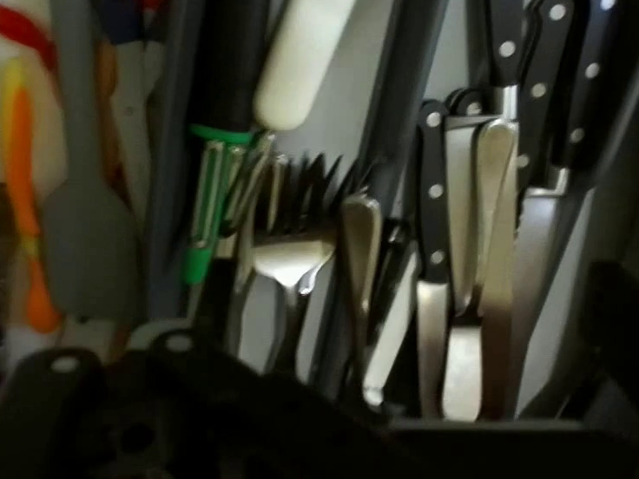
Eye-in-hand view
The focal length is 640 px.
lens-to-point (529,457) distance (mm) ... 93
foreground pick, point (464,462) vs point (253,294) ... point (464,462)
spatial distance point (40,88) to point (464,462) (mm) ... 316
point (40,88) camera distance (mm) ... 332
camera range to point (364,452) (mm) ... 83
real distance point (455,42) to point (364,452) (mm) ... 286
